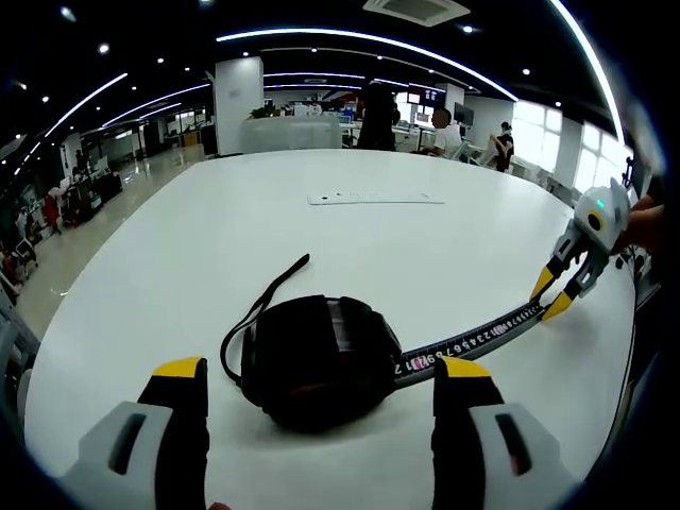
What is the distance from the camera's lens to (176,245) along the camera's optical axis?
0.29m

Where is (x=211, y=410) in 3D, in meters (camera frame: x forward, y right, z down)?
(0.124, -0.091, 0.113)

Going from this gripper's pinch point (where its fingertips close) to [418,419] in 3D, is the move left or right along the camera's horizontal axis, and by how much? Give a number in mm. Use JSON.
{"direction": "right", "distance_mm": 60}

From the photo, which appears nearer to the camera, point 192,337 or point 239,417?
point 239,417

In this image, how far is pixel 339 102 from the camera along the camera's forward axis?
15.538 ft

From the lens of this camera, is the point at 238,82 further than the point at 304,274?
Yes

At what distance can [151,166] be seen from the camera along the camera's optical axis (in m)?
3.60

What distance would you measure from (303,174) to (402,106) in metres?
5.57

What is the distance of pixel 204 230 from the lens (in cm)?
32.8

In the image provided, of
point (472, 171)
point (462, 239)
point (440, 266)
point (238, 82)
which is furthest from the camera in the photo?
point (238, 82)

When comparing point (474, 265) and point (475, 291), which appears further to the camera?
point (474, 265)

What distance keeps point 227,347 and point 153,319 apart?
10.4 cm

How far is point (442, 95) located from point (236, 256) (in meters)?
6.73

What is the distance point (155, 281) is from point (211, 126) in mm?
5324

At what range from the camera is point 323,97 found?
5184 millimetres

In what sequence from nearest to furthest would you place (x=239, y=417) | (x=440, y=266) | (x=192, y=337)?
(x=239, y=417) → (x=192, y=337) → (x=440, y=266)

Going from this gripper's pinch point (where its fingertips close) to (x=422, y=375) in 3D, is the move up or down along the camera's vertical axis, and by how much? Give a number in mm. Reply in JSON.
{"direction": "down", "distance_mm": 35}

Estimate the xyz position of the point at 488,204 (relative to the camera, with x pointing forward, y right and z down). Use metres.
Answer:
(0.502, 0.436, -0.157)

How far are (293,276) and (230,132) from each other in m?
5.10

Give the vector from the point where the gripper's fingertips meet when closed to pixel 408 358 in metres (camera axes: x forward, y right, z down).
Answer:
(0.047, 0.058, 0.021)

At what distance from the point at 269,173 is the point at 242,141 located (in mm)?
499

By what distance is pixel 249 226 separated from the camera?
336 mm

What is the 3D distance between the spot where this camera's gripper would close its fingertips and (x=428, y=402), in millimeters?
91

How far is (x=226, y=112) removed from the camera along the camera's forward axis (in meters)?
3.64

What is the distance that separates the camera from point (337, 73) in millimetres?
4688

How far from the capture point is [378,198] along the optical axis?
1.467 feet

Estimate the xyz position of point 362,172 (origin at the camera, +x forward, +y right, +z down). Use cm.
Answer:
(61.2, 8.9, -25.6)
